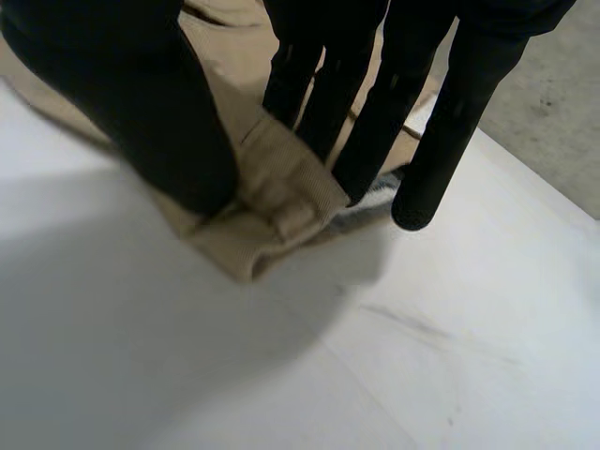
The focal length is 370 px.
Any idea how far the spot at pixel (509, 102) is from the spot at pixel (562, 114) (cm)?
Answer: 7
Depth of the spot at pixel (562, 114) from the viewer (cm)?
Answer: 49
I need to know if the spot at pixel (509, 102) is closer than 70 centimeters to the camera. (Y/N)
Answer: Y
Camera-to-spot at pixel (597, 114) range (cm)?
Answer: 47
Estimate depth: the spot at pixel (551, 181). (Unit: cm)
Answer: 52
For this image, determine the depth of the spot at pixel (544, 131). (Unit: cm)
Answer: 51
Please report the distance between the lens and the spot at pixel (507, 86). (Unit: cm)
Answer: 52
